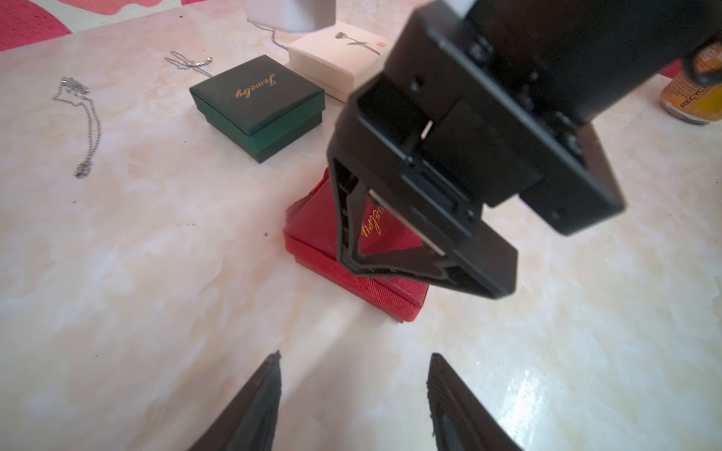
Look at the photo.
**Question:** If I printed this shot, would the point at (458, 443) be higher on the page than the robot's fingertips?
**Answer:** No.

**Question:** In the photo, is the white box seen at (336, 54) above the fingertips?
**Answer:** Yes.

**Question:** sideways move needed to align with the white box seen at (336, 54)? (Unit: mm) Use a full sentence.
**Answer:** The lateral move that lines the hand up with the white box seen at (336, 54) is 21mm left.

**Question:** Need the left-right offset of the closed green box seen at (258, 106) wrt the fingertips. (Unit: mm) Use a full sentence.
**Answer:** The left/right displacement of the closed green box seen at (258, 106) relative to the tool tip is 81mm left.

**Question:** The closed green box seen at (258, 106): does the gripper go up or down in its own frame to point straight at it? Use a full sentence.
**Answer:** In the gripper's frame, the vertical direction toward the closed green box seen at (258, 106) is up.

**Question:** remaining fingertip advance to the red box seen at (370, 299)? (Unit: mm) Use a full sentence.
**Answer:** The fingertips would draw even with the red box seen at (370, 299) after a forward move of 46mm.

